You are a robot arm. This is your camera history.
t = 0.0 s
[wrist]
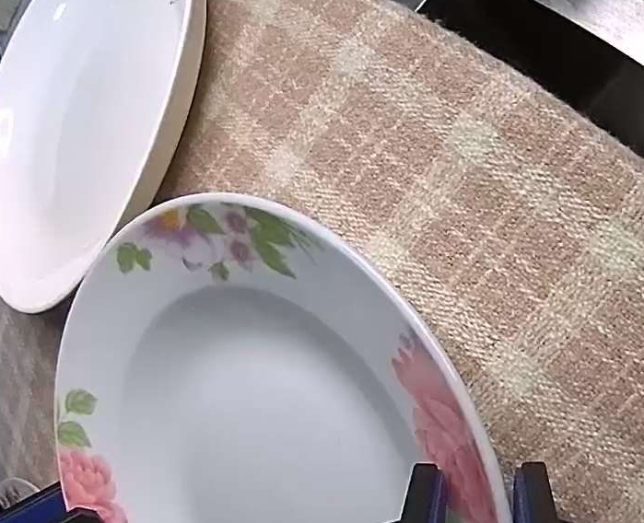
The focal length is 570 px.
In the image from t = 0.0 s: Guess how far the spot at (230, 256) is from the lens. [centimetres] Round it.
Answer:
~16 cm.
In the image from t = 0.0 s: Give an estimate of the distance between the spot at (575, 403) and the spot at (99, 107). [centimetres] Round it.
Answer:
~24 cm.
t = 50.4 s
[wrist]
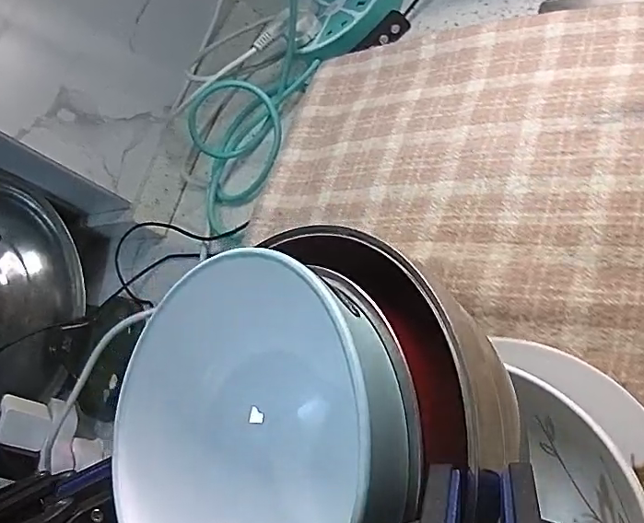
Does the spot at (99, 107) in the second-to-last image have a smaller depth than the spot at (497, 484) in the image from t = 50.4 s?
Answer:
No.
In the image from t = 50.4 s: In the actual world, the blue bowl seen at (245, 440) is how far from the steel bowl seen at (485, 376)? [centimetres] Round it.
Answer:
~7 cm.
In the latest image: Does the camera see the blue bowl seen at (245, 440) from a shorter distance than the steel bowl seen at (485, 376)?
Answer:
No.
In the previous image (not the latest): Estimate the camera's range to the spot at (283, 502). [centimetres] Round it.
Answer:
~17 cm.
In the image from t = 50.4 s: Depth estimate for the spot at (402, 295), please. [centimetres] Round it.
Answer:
~14 cm.
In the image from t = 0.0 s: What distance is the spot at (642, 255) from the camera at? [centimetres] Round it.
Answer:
~12 cm.
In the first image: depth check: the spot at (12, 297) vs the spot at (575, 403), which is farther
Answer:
The spot at (12, 297).
